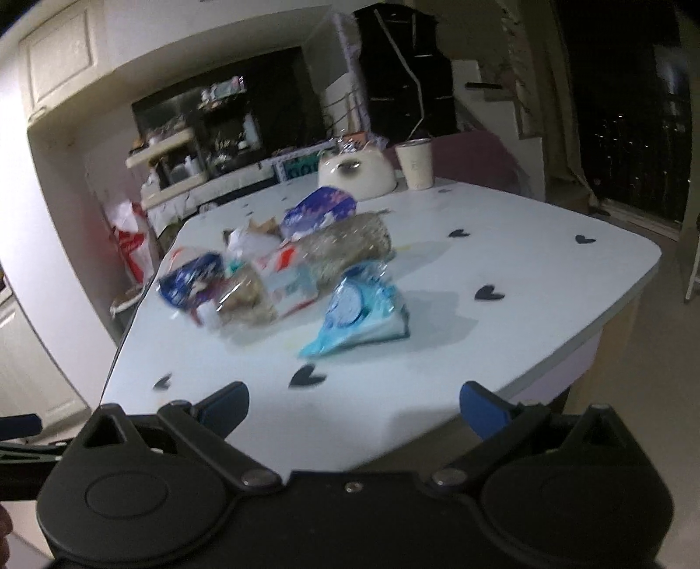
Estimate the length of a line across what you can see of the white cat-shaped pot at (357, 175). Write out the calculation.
Physical size ≈ 16.6 cm
Opposite edges: (317, 181), (393, 168)
Size in pixels = √((393 − 317)² + (181 − 168)²) = 77 px
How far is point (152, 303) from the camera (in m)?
0.48
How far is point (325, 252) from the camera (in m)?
0.33
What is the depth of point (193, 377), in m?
0.28
